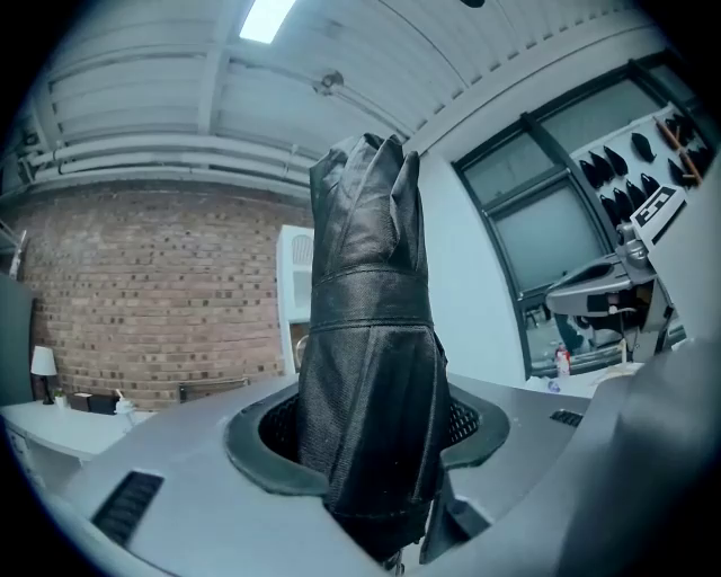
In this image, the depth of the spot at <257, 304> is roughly 1.08m.
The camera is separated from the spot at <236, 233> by 1.09m.
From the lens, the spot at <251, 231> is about 1.17m away.
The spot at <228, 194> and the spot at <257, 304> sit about 0.99m from each other.
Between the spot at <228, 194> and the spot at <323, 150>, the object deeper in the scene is the spot at <323, 150>.
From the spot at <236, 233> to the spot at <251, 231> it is 0.12m.
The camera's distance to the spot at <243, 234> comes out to 1.13m.
